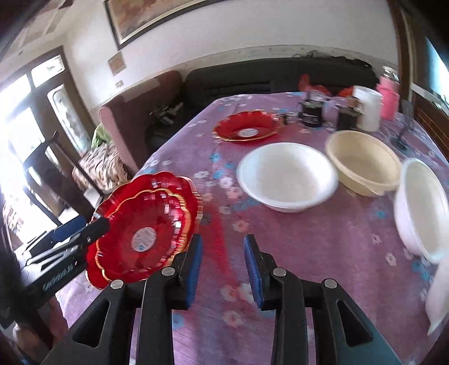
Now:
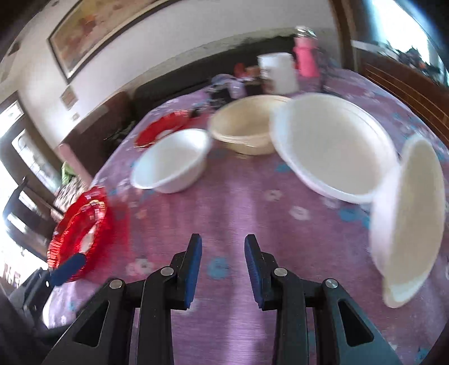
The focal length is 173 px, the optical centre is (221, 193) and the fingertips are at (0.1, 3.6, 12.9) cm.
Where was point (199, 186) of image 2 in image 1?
[313, 213]
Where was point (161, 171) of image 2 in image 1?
[270, 183]
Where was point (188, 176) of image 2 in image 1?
[313, 203]
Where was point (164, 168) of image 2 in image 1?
[273, 181]
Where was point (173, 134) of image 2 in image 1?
[279, 142]
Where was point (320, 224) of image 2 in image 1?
[400, 271]
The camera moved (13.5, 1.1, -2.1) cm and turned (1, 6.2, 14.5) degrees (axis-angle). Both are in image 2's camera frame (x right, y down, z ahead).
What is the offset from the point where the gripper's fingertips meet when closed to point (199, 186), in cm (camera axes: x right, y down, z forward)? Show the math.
Match in image 1: (313, 213)
Lens distortion: too large to triangulate
Estimated depth ≈ 24.0 cm
Right of the camera = (x - centre x) × depth / focal length = (199 - 221) × 24.0 / 173 = -3.1 cm
Down from the camera = (y - centre y) × depth / focal length = (186 - 193) × 24.0 / 173 = -1.0 cm
From the fingertips = (right, down, depth) - fingertips = (-3.1, -1.0, 24.0) - (0.1, 3.6, 12.9) = (-3.2, -4.6, 11.1) cm
Would closing now pinch that exact spot? no
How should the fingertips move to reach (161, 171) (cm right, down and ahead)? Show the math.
Match in image 1: (270, 183)
Lens distortion: small
Corrected for the turn = (270, 183) rotated by (-1, -6.2, -14.5) degrees = (247, 177)
Disparity in x = 247 - 161 = 86 px
Pixels from centre = 247 - 221 = 26 px
Depth = (focal length × move right - pixels from centre × move ahead) / disparity = (173 × 13.5 - 26 × (-2.1)) / 86 = (2335.5 - (-54.6)) / 86 = 2390.1 / 86 = 27.8 cm
Right of the camera ≈ -10.2 cm
Down from the camera ≈ -3.8 cm
From the fingertips = (right, down, depth) - fingertips = (-10.2, -3.8, 27.8) - (0.1, 3.6, 12.9) = (-10.3, -7.4, 14.9) cm
Would closing now pinch that exact spot? no
